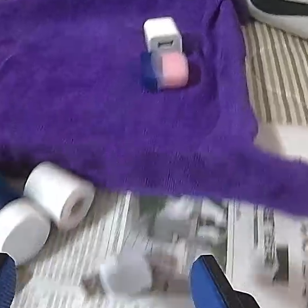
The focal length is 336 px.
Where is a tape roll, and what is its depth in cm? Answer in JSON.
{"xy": [60, 196], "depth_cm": 18.3}
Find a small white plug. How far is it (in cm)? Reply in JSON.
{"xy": [125, 275], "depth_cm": 15.9}
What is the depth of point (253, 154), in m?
0.162
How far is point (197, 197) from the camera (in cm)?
19.2
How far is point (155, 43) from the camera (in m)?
0.253
